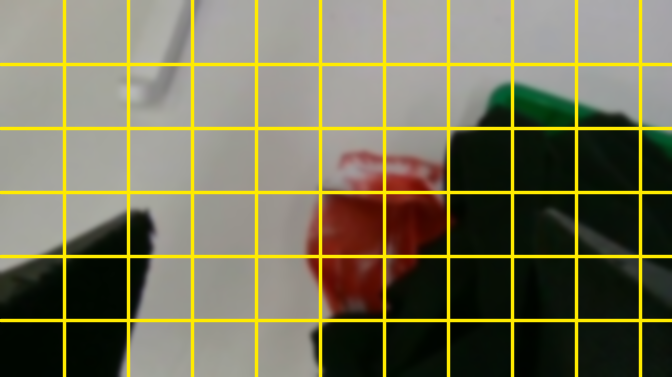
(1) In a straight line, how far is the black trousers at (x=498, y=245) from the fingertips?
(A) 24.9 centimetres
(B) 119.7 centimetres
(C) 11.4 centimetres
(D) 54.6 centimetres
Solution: C
